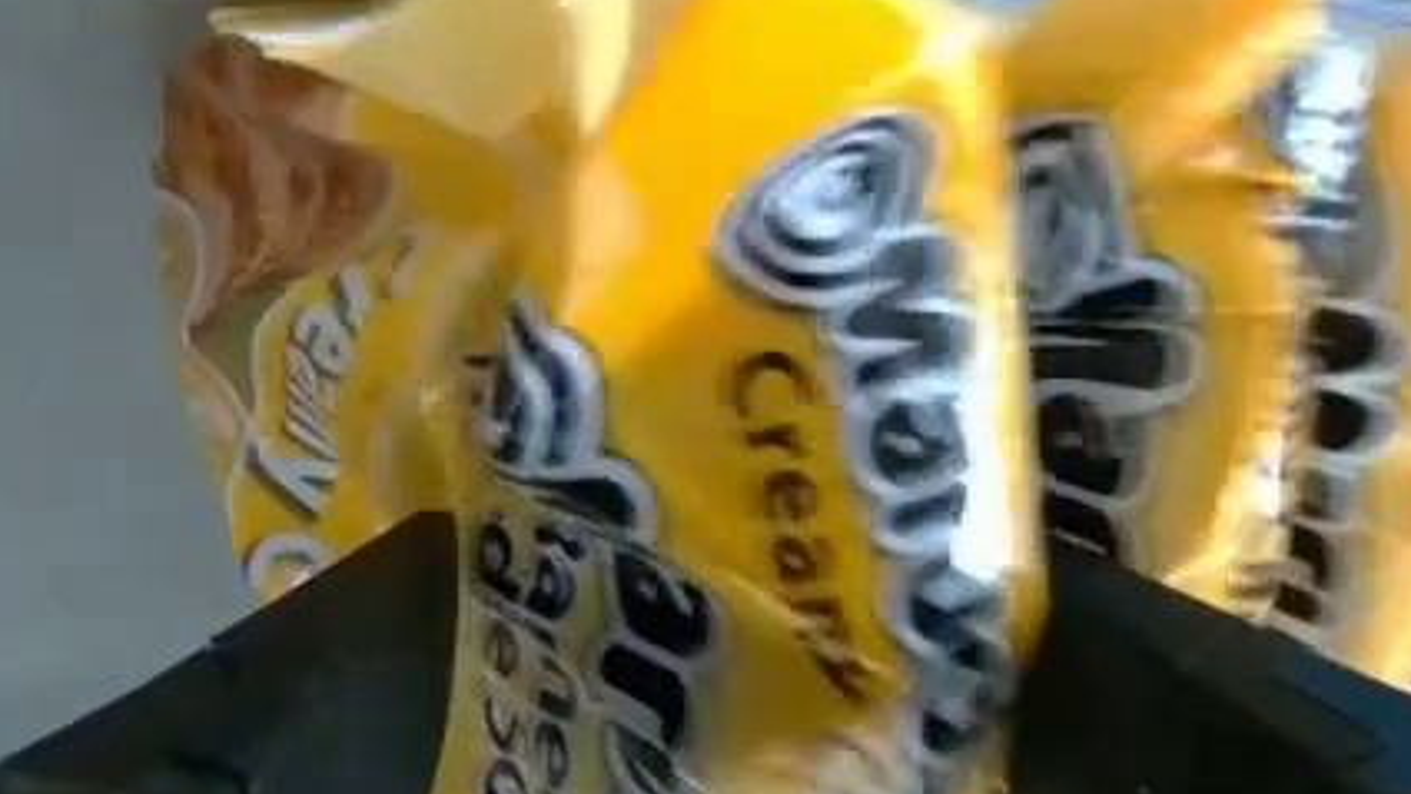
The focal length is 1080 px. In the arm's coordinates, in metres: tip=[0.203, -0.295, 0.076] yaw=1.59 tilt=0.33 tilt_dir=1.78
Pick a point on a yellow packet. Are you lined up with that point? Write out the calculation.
Yellow packet: at (805, 337)
Where the gripper would land: (729, 550)
Gap right in the image ~ -0.006 m (measured in the arm's xy plane; from this camera angle, the point appears right of the landing spot)
Gap up in the image ~ 0.029 m
Image right, in the arm's axes = (cos(yaw), sin(yaw)) = (cos(1.59), sin(1.59)) = (-0.019, 1.000)
Image up, in the arm's axes = (-sin(yaw), cos(yaw)) = (-1.000, -0.019)
Move = gap right * image right + gap up * image up = -0.006 * (-0.019, 1.000) + 0.029 * (-1.000, -0.019) = (-0.029, -0.007) m
Goal = tip + move = (0.203, -0.295) + (-0.029, -0.007) = (0.174, -0.302) m
Length of the move = sqrt((-0.029)**2 + (-0.007)**2) = 0.030 m
Lined up (within 0.02 m)? 0.030 >= 0.02, so no
